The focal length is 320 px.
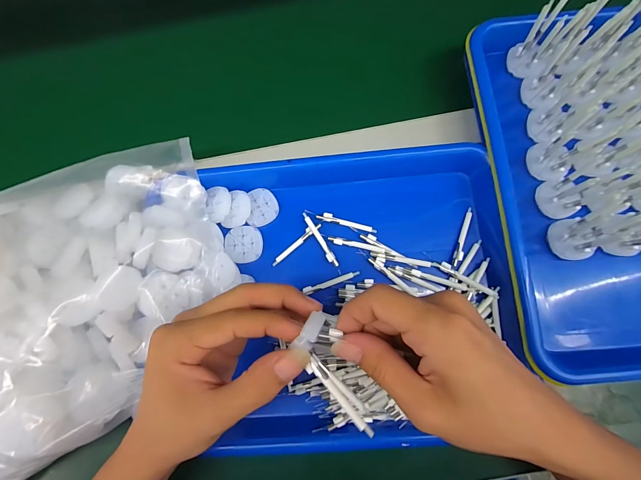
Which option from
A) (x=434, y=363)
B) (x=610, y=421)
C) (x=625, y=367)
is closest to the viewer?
(x=434, y=363)

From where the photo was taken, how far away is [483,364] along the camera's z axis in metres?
0.160

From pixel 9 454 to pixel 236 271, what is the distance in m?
0.189

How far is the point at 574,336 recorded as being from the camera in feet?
0.904

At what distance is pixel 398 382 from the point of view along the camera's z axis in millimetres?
176

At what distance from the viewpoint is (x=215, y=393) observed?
18.2cm

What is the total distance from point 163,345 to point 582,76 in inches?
16.72

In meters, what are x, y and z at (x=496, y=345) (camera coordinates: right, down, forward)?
(0.091, 0.054, 0.167)

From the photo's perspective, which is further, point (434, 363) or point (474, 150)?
point (474, 150)

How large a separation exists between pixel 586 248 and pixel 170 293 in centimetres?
34.6

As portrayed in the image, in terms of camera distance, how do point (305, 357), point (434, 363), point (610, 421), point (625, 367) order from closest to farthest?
point (434, 363) → point (305, 357) → point (610, 421) → point (625, 367)

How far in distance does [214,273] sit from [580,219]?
31.2 cm

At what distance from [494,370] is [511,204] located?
6.54 inches

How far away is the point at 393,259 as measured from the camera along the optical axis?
0.297m

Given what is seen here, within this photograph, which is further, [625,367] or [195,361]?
[625,367]

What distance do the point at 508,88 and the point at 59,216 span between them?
0.444 metres

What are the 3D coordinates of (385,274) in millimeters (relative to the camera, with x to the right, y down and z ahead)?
(59, 32, 295)

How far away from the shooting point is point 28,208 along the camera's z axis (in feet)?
0.918

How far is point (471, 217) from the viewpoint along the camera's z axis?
0.303m

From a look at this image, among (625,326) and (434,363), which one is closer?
(434,363)

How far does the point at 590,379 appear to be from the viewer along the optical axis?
240 mm

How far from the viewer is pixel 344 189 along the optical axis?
32.2 centimetres

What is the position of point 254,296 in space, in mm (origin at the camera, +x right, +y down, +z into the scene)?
(-43, 37, 210)
